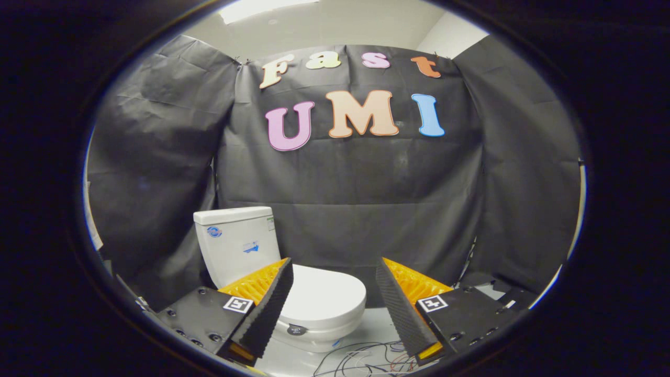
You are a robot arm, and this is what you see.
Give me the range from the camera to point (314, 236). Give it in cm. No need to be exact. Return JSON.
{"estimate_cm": 85}
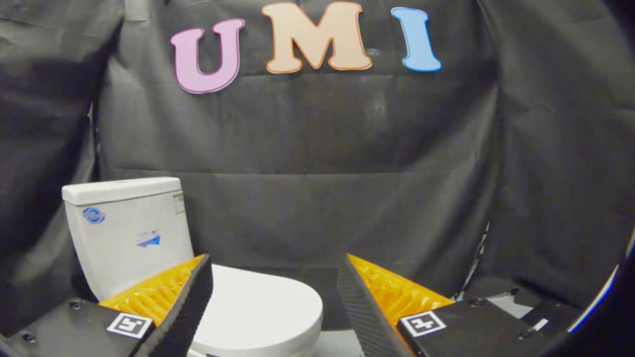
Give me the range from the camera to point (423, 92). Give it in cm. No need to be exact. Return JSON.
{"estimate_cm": 76}
